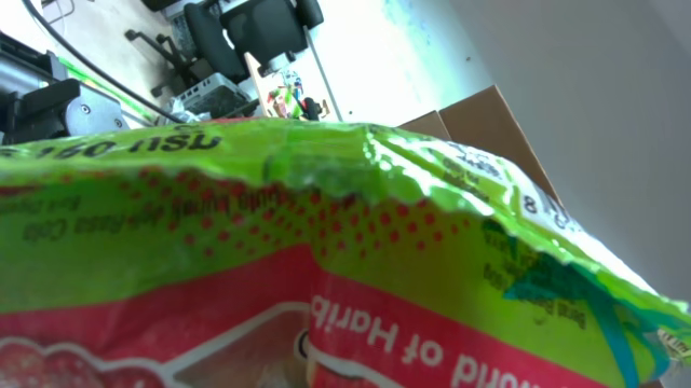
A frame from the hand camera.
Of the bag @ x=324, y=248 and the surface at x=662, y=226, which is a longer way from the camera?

The surface at x=662, y=226.

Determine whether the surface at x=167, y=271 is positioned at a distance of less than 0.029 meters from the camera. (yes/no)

No.

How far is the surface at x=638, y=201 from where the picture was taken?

Roughly 2.0 meters.

